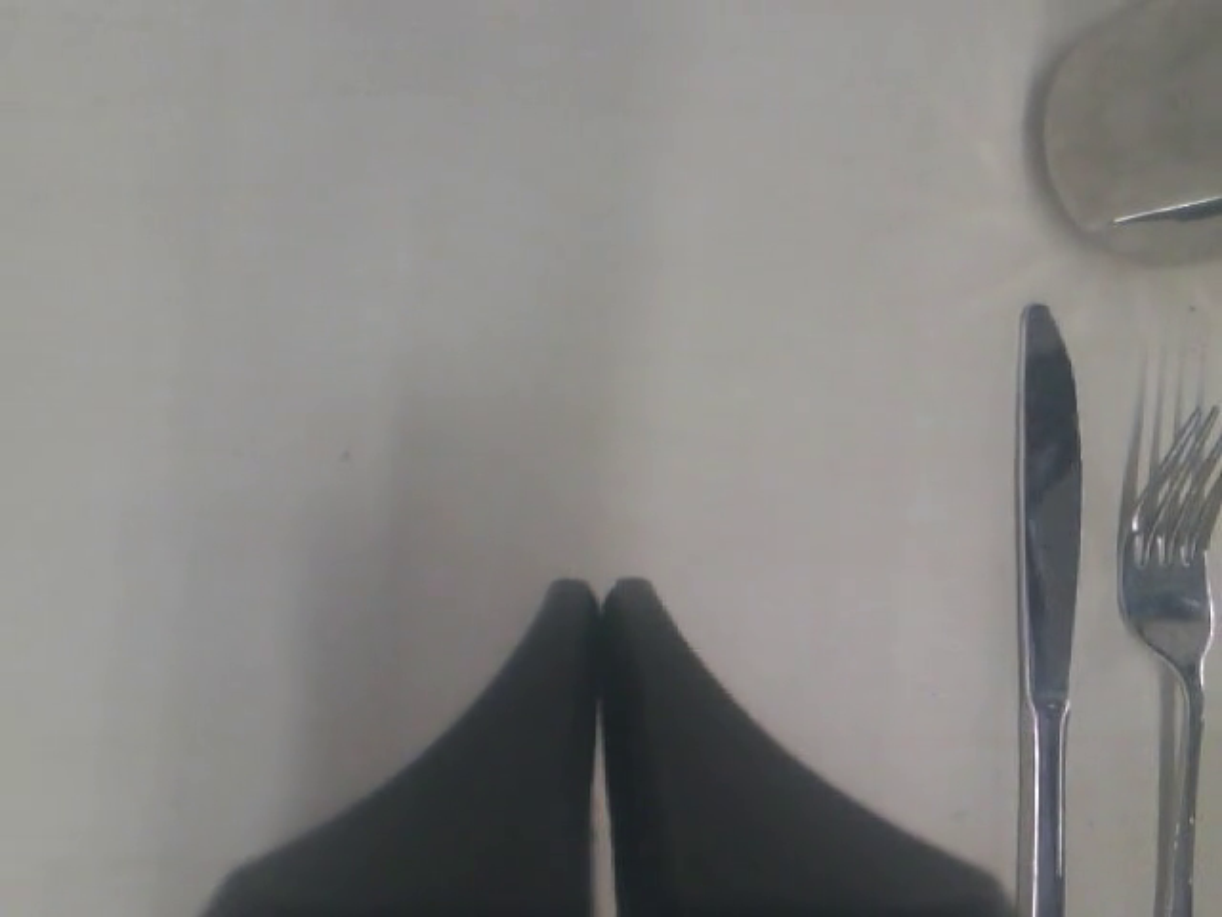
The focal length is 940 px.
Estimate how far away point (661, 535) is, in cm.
22.3
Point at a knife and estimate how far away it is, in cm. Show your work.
Pixel: (1051, 444)
Endpoints: (1018, 610), (1074, 610)
Apparent span = 1074 − 1018 = 56 px
Real span ≈ 1.5 cm
Distance from the camera = focal length × real span / apparent span = 940 × 1.5 / 56 = 25.2 cm
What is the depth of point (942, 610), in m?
0.235
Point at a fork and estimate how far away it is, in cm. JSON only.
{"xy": [1173, 488], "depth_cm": 24.6}
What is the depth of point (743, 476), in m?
0.226
